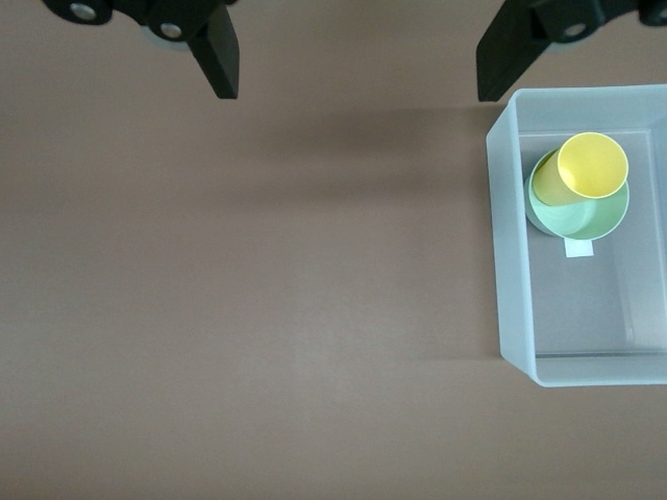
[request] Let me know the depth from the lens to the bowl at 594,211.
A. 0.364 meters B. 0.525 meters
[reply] B
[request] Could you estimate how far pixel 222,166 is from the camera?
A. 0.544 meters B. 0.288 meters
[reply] A
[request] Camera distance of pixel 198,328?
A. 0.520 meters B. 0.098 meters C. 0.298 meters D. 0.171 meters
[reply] A
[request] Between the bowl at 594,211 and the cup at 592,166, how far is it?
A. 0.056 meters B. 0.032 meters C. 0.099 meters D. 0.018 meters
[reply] C
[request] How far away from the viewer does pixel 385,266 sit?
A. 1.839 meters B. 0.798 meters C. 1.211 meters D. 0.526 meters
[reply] D
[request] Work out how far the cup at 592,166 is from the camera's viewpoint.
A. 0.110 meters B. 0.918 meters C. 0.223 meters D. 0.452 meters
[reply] D
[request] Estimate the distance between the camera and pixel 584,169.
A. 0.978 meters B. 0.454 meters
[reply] B
